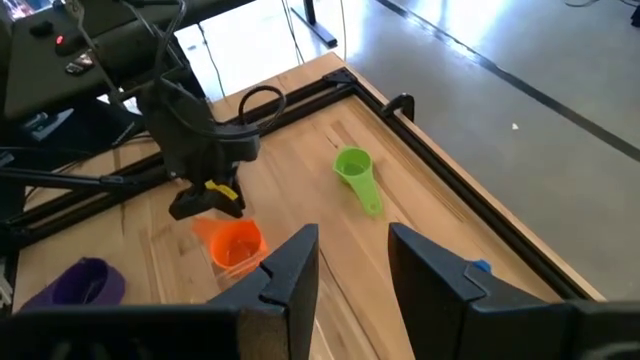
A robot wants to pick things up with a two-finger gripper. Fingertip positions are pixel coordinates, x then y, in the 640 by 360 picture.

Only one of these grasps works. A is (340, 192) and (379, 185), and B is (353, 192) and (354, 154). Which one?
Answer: A

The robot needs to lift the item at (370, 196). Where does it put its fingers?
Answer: [[331, 178], [377, 175]]

